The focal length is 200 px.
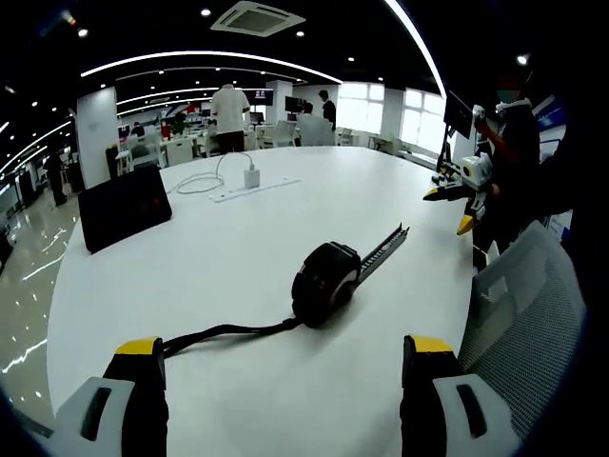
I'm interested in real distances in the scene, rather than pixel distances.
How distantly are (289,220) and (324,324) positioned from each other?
0.823 ft

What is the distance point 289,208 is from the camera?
47.7 centimetres

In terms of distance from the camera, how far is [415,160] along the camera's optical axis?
2.619 meters

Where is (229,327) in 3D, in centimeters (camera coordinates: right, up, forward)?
(-6.5, -9.0, 19.1)

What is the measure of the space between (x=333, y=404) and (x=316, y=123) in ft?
6.185

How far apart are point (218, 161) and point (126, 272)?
79.2 cm

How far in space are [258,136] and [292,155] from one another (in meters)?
2.985

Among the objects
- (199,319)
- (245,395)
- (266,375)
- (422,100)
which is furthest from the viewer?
(422,100)

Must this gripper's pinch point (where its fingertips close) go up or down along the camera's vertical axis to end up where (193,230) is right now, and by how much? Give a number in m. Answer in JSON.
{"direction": "up", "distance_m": 0.081}

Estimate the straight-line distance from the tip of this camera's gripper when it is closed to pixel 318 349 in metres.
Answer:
0.106

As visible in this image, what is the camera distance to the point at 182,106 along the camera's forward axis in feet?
16.098

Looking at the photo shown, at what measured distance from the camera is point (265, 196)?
0.533 meters

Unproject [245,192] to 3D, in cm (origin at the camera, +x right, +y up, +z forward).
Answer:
(-13.1, 13.7, 54.2)

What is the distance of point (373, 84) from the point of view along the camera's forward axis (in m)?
4.275

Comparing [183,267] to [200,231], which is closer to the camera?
[183,267]

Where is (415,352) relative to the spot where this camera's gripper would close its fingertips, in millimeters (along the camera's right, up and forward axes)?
(54, 7, -45)

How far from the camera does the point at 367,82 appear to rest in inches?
171.80

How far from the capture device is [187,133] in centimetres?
304.8

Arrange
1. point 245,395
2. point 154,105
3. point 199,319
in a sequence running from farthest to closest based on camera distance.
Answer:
point 154,105
point 199,319
point 245,395

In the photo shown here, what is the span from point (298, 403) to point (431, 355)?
14.4 cm

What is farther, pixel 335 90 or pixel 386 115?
pixel 335 90

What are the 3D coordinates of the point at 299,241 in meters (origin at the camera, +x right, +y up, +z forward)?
(0.013, 0.001, 0.364)

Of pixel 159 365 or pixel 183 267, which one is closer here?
pixel 159 365

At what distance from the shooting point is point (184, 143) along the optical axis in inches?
105.79

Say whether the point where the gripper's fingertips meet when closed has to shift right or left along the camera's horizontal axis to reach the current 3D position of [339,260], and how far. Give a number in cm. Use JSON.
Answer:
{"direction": "right", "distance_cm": 4.3}

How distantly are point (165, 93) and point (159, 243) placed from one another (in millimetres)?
7128

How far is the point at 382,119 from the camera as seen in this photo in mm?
4615
